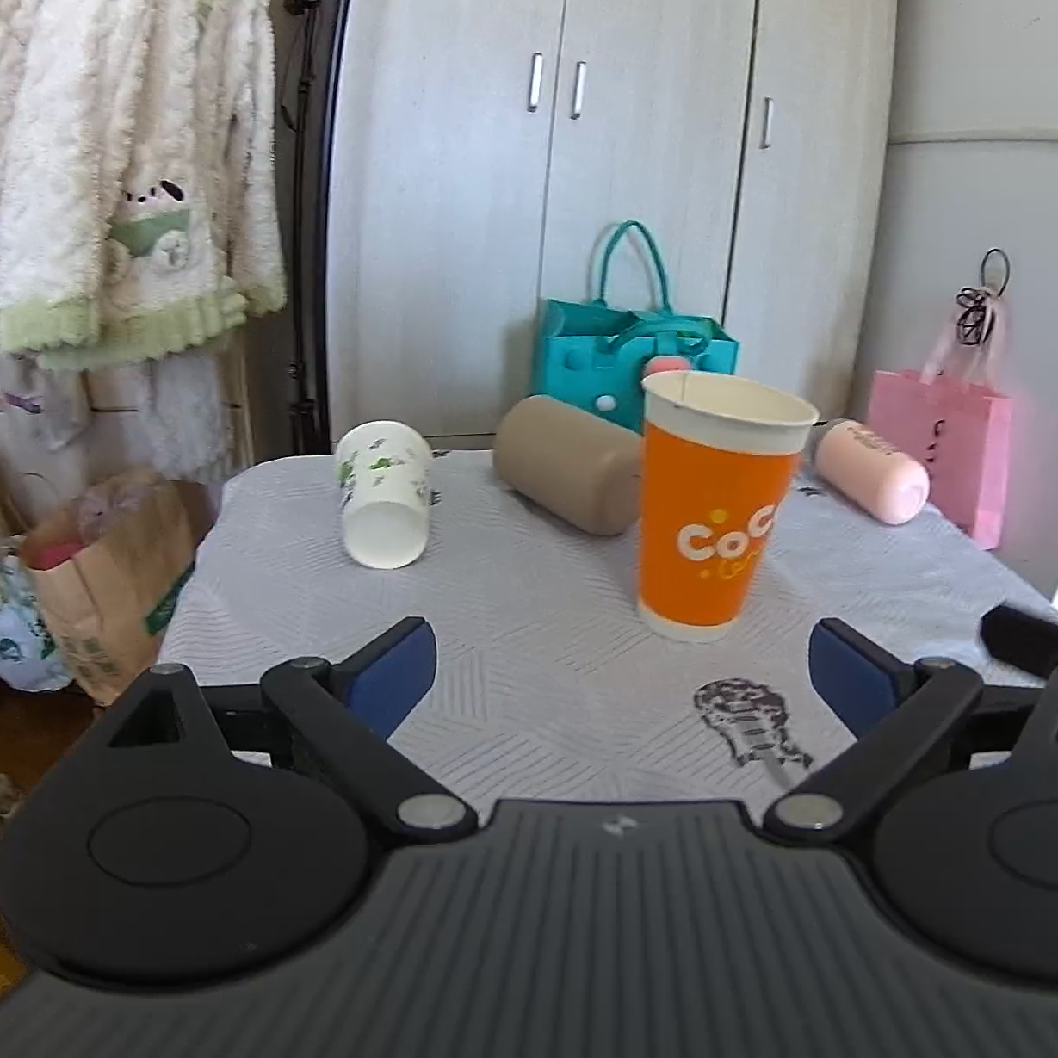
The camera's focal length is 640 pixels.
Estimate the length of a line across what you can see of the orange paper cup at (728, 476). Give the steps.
Physical size ~ 14.3 cm
Endpoints: (725, 632), (730, 376)
Size in pixels = sqrt((730 - 725)**2 + (632 - 376)**2) = 256 px
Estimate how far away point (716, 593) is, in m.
0.334
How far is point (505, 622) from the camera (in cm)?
34.8
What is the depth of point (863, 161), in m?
1.127
